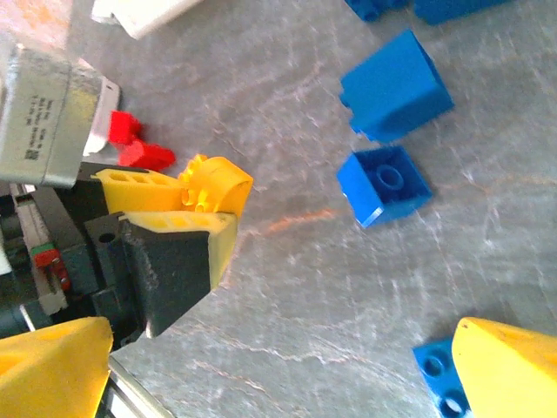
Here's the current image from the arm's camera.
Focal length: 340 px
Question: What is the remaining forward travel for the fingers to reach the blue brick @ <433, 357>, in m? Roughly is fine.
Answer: 0.03 m

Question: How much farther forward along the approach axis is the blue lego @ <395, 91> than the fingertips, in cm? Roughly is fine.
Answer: 9 cm

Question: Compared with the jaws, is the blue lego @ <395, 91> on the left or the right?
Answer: Right

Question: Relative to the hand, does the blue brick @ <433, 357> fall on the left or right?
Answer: Right

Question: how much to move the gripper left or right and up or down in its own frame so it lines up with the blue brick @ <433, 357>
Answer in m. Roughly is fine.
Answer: Right 0.06 m / down 0.05 m

